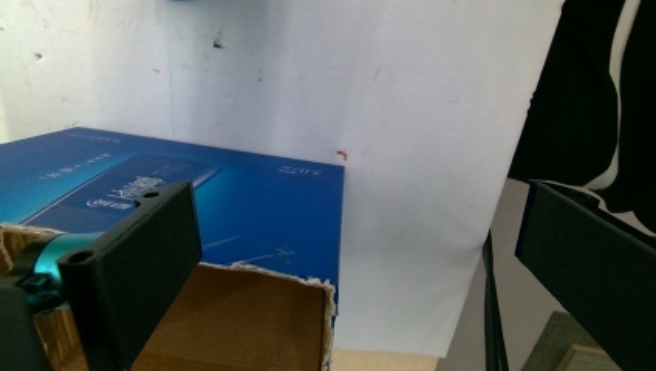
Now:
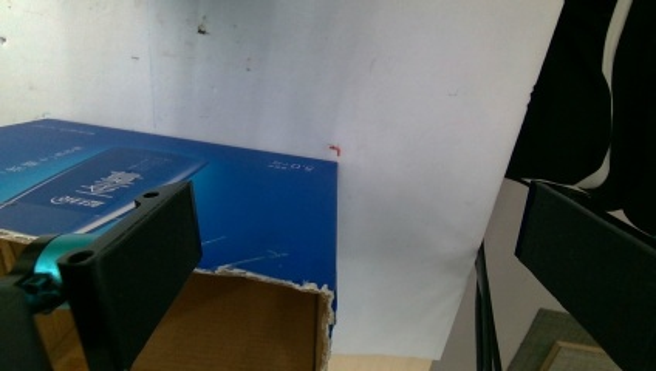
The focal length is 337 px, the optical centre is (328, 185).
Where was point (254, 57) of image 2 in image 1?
[266, 69]
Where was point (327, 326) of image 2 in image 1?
[330, 318]
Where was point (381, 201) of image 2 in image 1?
[386, 203]
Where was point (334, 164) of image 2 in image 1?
[341, 168]
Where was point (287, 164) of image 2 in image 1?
[296, 169]
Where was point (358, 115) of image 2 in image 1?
[363, 121]
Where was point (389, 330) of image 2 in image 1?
[395, 327]
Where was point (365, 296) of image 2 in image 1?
[372, 294]
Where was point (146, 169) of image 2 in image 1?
[167, 174]
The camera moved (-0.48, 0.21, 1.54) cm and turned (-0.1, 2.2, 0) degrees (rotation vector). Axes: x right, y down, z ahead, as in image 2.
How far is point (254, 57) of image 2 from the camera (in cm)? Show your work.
Match in image 1: (266, 69)
Lens distortion: small
Corrected for the turn = (266, 69) rotated by (0.1, -2.2, 0) degrees = (252, 67)
Shift in y = 67 - 57 = 10 px
Pixels from centre = 67 - 185 = -118 px
Depth = (focal length * move down - pixels from centre * move ahead) / shift = (337 * 0.21 - (-118) * 1.54) / 10 = (70.77 - (-181.72)) / 10 = 252.49 / 10 = 25.2 cm
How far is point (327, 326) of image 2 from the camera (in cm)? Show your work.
Match in image 1: (330, 318)
Lens distortion: small
Corrected for the turn = (330, 318) rotated by (0.1, -2.2, 0) degrees = (317, 317)
Shift in x = 317 - 327 = -10 px
Pixels from centre = 317 - 328 = -11 px
Depth = (focal length * move right - pixels from centre * move ahead) / shift = (337 * (-0.48) - (-11) * 1.54) / (-10) = (-161.76 - (-16.94)) / (-10) = -144.82 / (-10) = 14.5 cm
